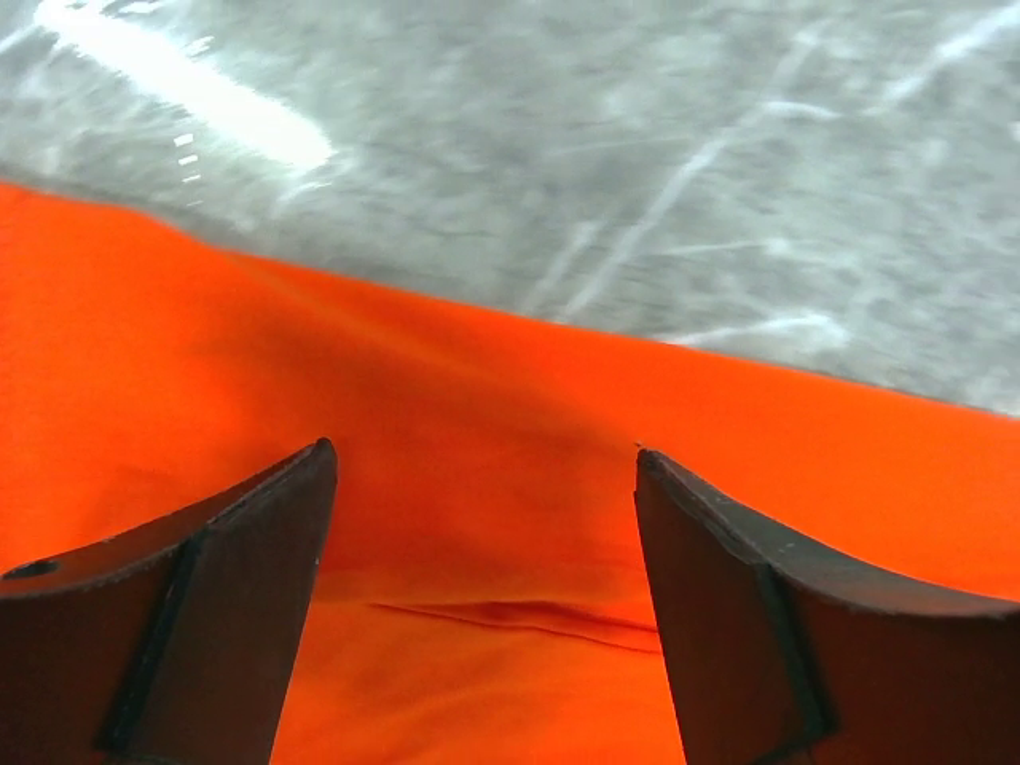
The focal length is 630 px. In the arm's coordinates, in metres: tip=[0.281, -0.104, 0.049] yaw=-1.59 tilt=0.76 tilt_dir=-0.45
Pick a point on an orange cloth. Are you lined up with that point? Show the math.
Orange cloth: at (480, 630)
Spot straight below the gripper: (449, 429)
Offset right in the picture ~ 0.011 m
Offset up in the picture ~ -0.070 m
Picture right, in the arm's axes = (cos(yaw), sin(yaw)) = (cos(-1.59), sin(-1.59)) = (-0.019, -1.000)
Picture up, in the arm's axes = (-sin(yaw), cos(yaw)) = (1.000, -0.019)
Move = offset right * picture right + offset up * picture up = 0.011 * (-0.019, -1.000) + (-0.070) * (1.000, -0.019) = (-0.070, -0.010) m
New position = tip + move = (0.281, -0.104) + (-0.070, -0.010) = (0.211, -0.114) m
Length of the move = sqrt((-0.070)**2 + (-0.010)**2) = 0.071 m
Lined up (within 0.02 m)? 0.071 >= 0.02, so no
